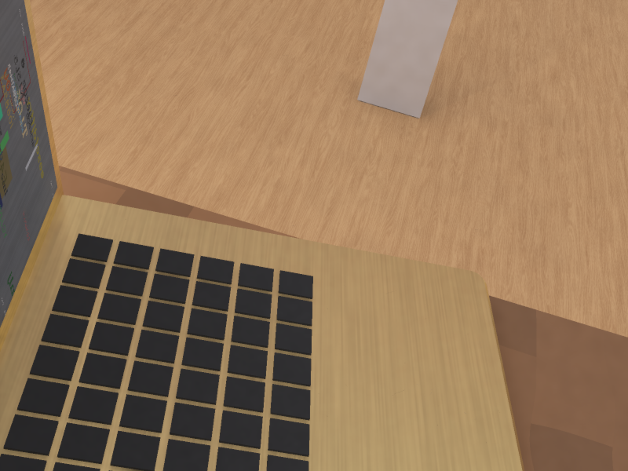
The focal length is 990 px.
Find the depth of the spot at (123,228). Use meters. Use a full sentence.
Seen from the camera, the spot at (123,228) lies at a depth of 0.5 metres.

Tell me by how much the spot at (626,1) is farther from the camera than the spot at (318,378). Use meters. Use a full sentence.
Depth-wise, the spot at (626,1) exceeds the spot at (318,378) by 2.7 metres.

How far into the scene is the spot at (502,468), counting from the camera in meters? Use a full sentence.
Relative to the camera, the spot at (502,468) sits at a depth of 0.4 metres.

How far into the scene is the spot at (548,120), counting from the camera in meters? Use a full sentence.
The picture puts the spot at (548,120) at a depth of 2.3 metres.

